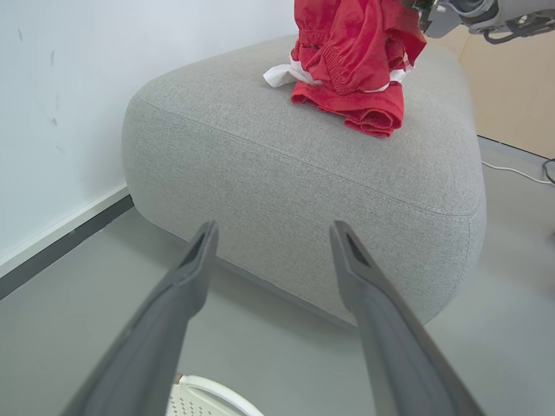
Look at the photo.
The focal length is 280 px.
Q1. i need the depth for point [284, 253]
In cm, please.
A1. 40.3 cm.

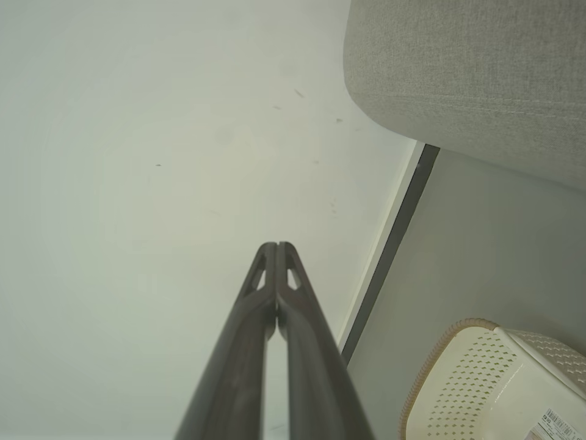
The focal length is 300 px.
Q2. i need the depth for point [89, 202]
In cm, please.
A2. 59.8 cm.

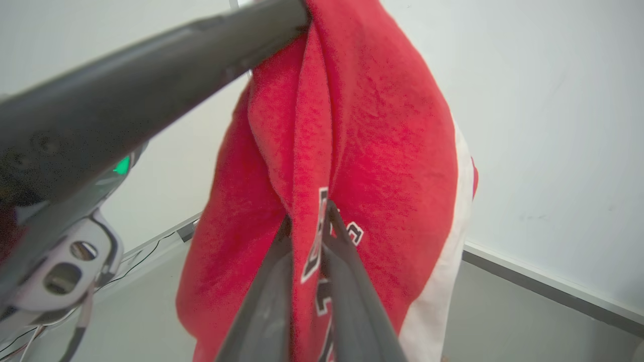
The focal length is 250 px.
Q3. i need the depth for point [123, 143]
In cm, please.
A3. 6.8 cm.

